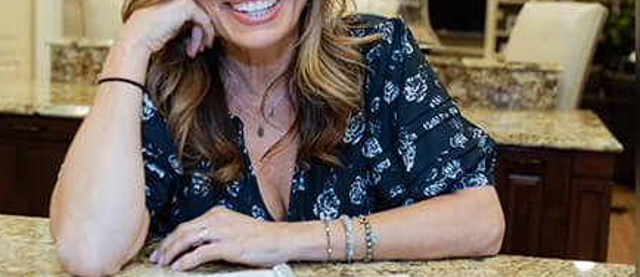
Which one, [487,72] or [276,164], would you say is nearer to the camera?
[276,164]

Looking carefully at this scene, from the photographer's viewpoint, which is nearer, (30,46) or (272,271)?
(272,271)

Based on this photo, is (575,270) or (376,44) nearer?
(575,270)

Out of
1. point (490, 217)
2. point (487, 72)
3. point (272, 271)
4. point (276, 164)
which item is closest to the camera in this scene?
point (272, 271)

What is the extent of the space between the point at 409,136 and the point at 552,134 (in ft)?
4.59

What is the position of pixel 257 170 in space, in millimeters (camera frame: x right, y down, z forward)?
(-100, 50, 1427)

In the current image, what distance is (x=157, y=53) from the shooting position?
1.33 meters

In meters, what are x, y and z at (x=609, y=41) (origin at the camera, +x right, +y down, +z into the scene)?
(2.31, -0.77, 7.15)

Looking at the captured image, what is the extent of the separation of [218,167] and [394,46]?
0.35 m

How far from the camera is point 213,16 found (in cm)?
132

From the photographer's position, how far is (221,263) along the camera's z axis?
1027mm

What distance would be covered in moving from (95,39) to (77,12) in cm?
315

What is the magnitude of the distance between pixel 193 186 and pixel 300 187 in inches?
6.9

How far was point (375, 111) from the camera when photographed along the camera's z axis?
141 cm

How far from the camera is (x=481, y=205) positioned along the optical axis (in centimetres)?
119

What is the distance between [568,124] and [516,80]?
0.35m

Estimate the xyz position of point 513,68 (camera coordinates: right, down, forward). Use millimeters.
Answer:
(679, -246, 3136)

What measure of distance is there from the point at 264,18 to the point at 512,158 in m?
1.45

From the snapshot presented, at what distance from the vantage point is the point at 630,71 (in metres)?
6.07

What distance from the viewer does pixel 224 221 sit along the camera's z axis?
1.03 meters

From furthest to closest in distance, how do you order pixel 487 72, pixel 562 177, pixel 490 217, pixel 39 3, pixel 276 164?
pixel 39 3, pixel 487 72, pixel 562 177, pixel 276 164, pixel 490 217

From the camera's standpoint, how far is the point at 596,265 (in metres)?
1.01

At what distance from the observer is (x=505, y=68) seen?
10.3 feet
